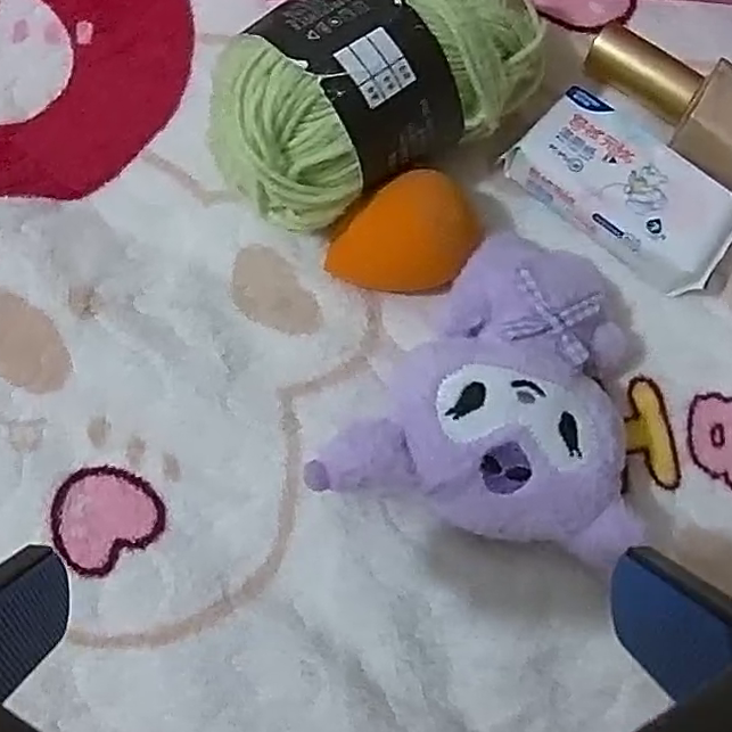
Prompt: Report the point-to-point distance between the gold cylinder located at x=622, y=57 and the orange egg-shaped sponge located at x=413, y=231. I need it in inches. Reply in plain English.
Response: distance from the gold cylinder located at x=622, y=57 to the orange egg-shaped sponge located at x=413, y=231 is roughly 4 in

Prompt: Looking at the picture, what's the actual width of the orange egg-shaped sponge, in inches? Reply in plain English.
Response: The true width of the orange egg-shaped sponge is 2 in.

